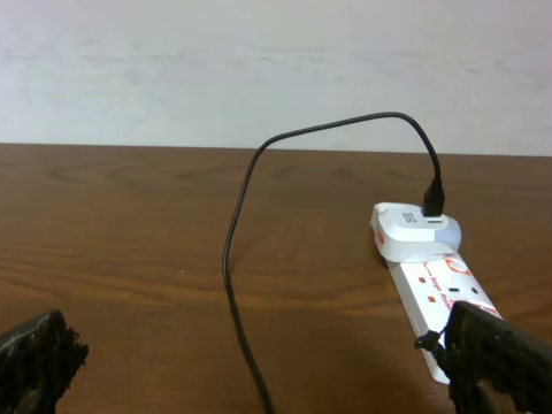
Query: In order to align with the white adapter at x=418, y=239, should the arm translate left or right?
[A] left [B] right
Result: [B] right
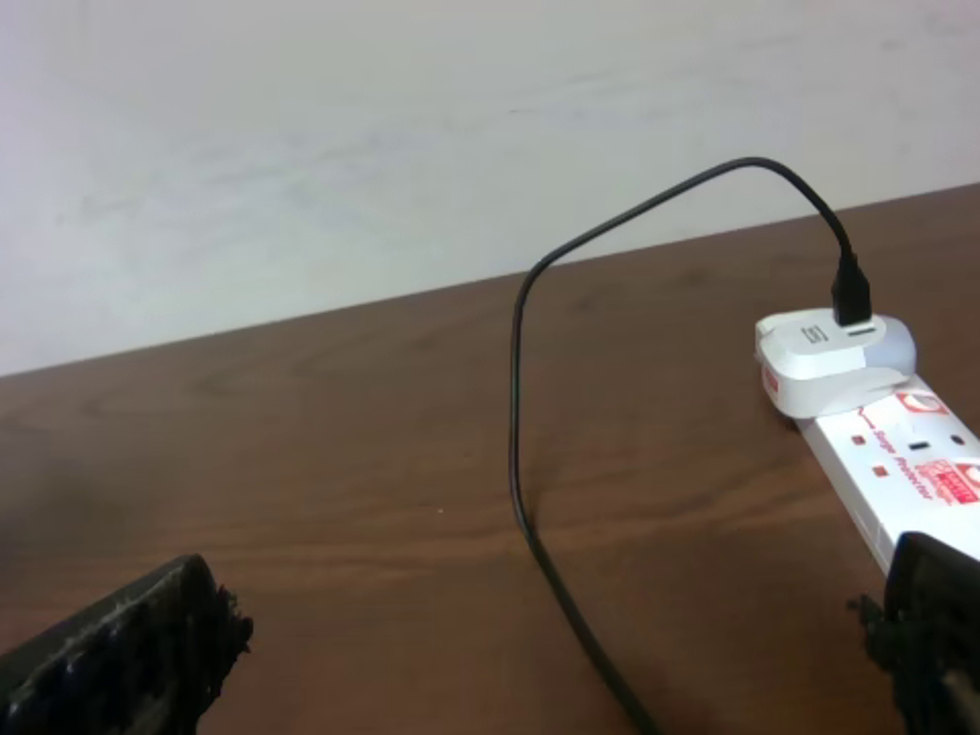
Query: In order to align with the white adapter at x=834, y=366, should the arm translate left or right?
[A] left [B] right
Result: [B] right
